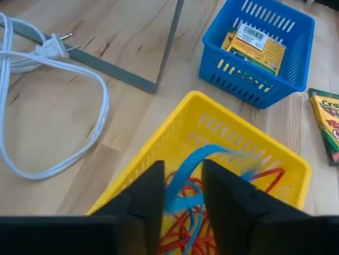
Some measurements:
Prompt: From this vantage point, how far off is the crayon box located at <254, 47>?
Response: around 30.1 cm

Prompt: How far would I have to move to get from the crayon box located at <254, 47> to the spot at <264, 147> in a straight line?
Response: around 16.9 cm

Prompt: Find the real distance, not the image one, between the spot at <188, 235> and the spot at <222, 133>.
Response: around 8.8 cm

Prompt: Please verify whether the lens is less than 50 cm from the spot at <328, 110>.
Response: yes

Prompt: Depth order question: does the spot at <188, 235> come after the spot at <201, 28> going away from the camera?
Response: no

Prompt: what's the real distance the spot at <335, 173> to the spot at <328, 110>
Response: around 8.3 cm

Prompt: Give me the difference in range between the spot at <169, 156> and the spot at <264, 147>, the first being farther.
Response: around 2.9 cm

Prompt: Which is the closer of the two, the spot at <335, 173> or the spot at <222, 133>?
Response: the spot at <222, 133>

